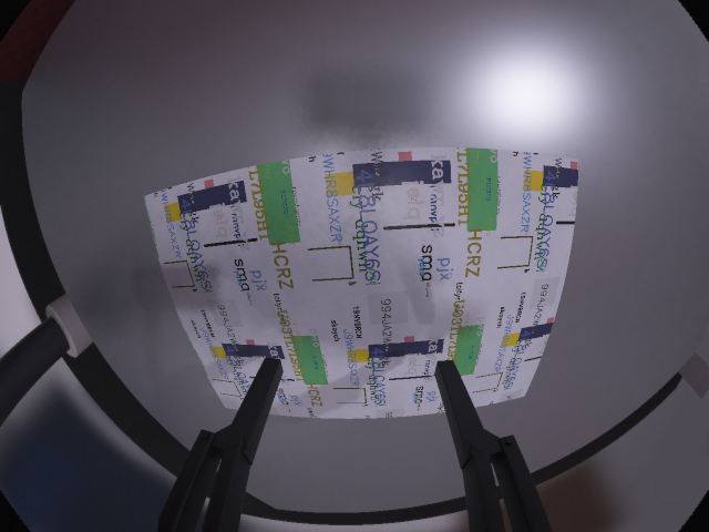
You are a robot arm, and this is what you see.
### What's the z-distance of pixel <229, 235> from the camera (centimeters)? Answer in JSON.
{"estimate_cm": 14.7}

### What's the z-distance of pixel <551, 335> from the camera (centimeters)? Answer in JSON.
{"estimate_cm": 16.4}

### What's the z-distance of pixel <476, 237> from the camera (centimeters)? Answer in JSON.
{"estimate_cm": 14.0}

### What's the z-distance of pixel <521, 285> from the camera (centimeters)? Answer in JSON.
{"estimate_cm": 14.9}

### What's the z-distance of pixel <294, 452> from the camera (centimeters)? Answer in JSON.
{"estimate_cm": 24.1}

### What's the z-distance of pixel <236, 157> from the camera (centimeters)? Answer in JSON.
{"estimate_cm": 12.9}

